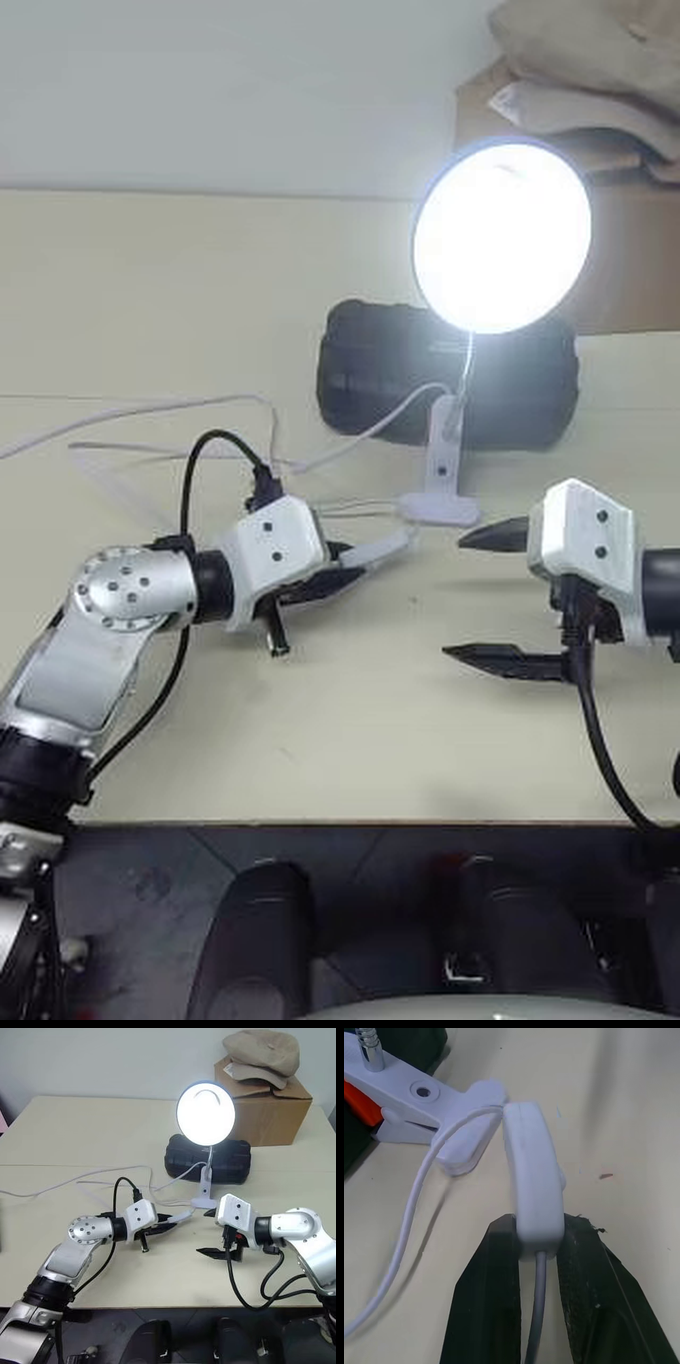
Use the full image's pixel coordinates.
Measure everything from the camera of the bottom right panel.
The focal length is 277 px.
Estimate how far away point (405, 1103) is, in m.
0.16
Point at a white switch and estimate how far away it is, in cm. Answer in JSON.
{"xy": [531, 1175], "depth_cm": 8.3}
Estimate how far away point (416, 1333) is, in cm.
12.1
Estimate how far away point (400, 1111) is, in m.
0.17
